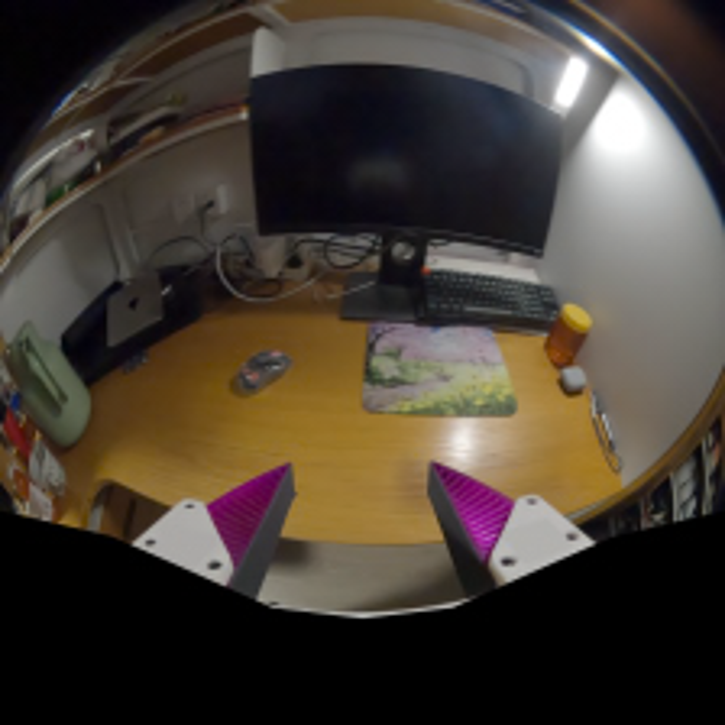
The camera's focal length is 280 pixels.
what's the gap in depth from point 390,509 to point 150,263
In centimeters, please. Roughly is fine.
~41 cm.
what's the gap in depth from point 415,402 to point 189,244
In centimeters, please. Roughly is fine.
~27 cm.
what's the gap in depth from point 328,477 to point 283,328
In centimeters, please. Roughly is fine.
~20 cm.
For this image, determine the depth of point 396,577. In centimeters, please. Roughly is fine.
~86 cm.
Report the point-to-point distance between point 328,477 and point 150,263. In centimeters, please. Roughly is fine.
~94 cm.
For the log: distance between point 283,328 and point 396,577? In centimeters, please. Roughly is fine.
~100 cm.
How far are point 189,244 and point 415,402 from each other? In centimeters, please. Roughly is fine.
~81 cm.
